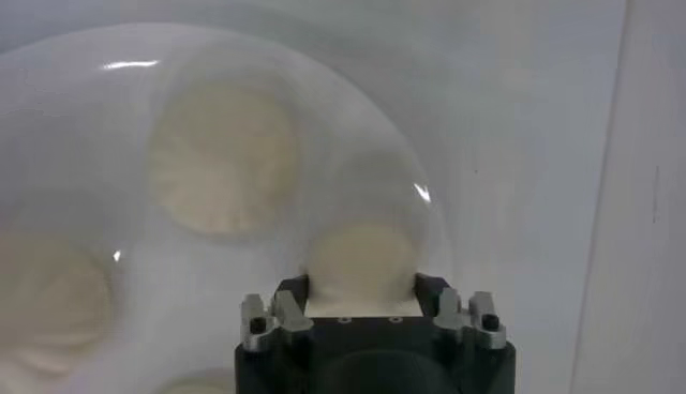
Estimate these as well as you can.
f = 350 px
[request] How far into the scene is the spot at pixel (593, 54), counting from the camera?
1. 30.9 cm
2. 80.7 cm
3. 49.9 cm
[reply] 1. 30.9 cm
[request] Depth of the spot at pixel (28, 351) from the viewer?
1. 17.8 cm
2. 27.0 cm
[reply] 1. 17.8 cm
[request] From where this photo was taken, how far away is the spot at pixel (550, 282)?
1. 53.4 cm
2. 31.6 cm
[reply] 2. 31.6 cm
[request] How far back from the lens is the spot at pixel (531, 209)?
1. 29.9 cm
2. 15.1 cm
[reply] 1. 29.9 cm
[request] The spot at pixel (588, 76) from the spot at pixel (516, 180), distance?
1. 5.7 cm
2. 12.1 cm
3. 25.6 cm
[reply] 2. 12.1 cm
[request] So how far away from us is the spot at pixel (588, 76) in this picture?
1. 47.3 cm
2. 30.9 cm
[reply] 2. 30.9 cm
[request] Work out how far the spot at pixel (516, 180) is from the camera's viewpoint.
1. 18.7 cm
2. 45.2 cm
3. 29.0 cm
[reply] 3. 29.0 cm
